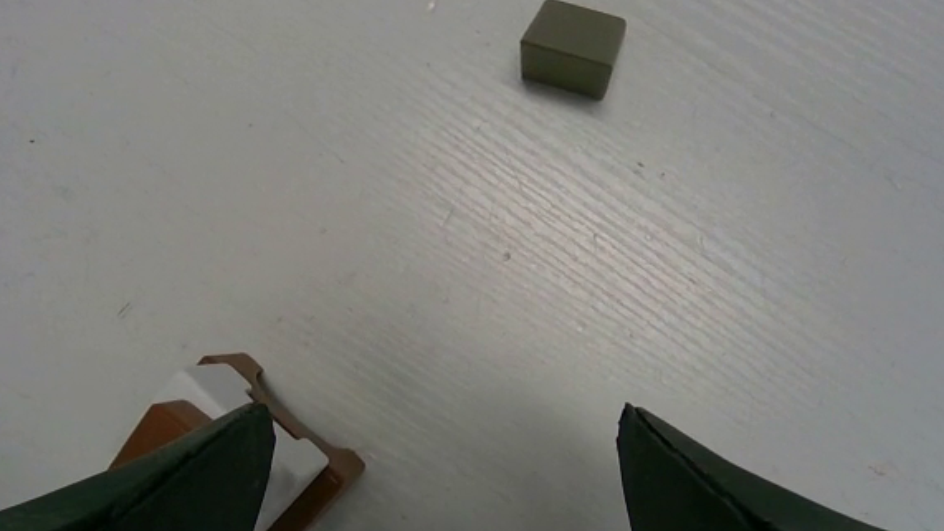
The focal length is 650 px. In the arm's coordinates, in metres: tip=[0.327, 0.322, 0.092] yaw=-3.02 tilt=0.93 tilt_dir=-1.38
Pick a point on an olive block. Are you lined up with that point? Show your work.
Olive block: pixel (572, 42)
Spot straight below the gripper: (472, 406)
Gap right in the image ≈ 0.032 m
Gap up in the image ≈ 0.114 m
Image right, in the arm's axes = (cos(yaw), sin(yaw)) = (cos(-3.02), sin(-3.02)) = (-0.993, -0.121)
Image up, in the arm's axes = (-sin(yaw), cos(yaw)) = (0.121, -0.993)
Move = gap right · image right + gap up · image up = 0.032 · (-0.993, -0.121) + 0.114 · (0.121, -0.993) = (-0.018, -0.117) m
New position = tip + move = (0.327, 0.322) + (-0.018, -0.117) = (0.309, 0.205) m
Distance to move = √((-0.018)² + (-0.117)²) = 0.118 m
Lined up (within 0.02 m)? 0.118 ≥ 0.02, so no
